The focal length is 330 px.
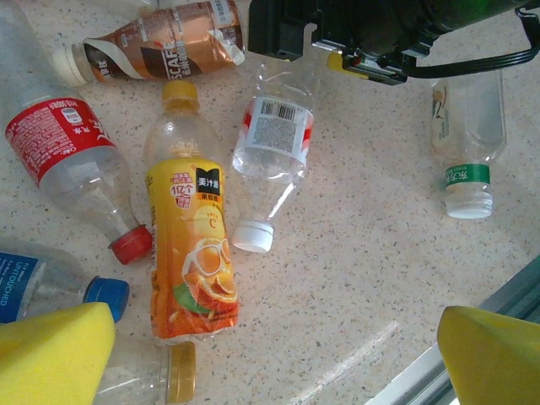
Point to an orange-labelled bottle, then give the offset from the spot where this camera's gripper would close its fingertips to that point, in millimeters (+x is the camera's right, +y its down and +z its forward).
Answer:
(192,245), offset (-54, -5, 133)

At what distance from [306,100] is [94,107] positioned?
198 millimetres

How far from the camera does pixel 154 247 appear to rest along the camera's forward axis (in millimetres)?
235

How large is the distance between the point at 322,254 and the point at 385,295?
7.1cm

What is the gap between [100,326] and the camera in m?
0.088

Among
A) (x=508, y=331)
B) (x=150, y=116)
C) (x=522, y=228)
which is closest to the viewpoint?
(x=508, y=331)

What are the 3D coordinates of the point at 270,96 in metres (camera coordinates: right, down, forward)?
(0.000, -0.088, 0.274)

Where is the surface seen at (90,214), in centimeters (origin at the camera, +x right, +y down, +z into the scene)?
(-13.7, 1.0, 24.9)

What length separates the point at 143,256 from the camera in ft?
0.896

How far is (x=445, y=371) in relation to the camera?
0.298 metres

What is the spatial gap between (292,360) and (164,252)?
0.143m

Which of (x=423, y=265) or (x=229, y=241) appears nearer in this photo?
(x=229, y=241)

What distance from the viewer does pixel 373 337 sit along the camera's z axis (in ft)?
0.968

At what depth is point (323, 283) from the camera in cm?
30.0

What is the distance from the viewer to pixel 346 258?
1.021 feet

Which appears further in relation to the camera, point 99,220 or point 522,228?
point 522,228

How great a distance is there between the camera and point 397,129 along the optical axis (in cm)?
36.9

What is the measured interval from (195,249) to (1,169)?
0.611ft
